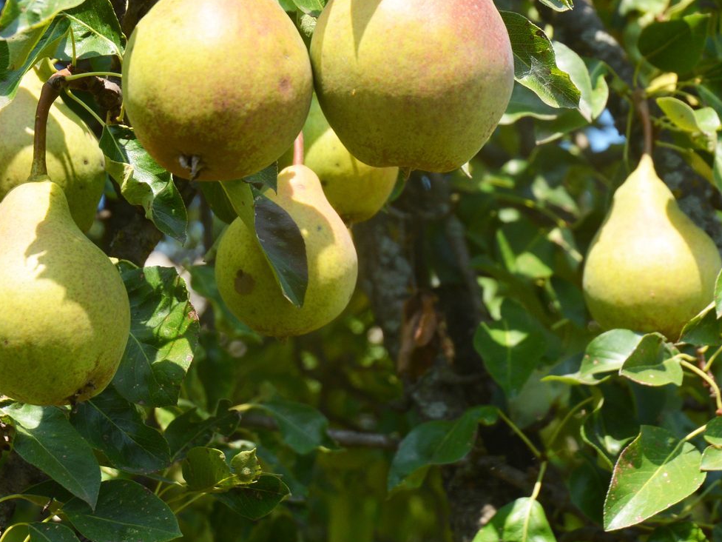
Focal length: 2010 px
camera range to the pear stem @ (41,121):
79.0 cm.
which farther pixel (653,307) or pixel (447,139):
Pixel (653,307).
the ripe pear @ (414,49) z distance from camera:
71.3 cm.
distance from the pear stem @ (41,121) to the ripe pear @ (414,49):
17.4 cm.
